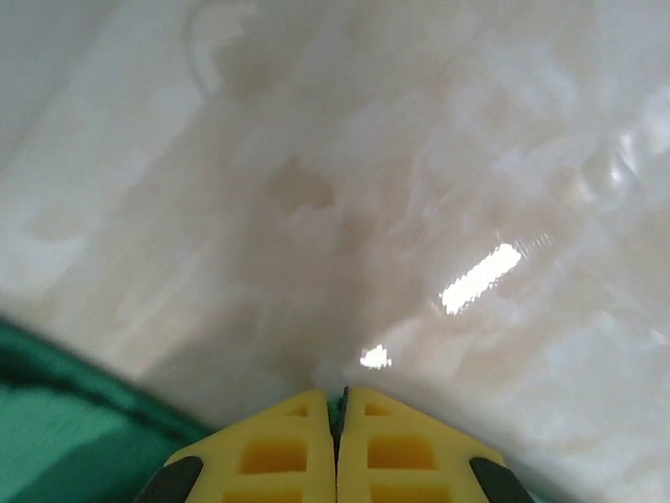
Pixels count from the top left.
Let me check the distance from point x=600, y=298 to point x=57, y=342. Answer in m.
About 0.134 m.
I want to know how far point x=113, y=398 is from the camera. Answer in m.
About 0.105 m.
Out of point x=57, y=342 and point x=228, y=20, which is closer in?
Point x=228, y=20.
How far is point x=113, y=398 to point x=228, y=20, in m?
About 0.093 m.
Compare point x=360, y=18 with point x=365, y=305: which one is closer to the camera?
Point x=360, y=18.
Give me the range from the camera to point x=600, y=298. Answer in m.
About 0.099 m.
Camera distance of point x=135, y=253, in m?
About 0.091 m.
In the actual world, point x=135, y=253 is how far from point x=360, y=18, in m?
About 0.067 m.
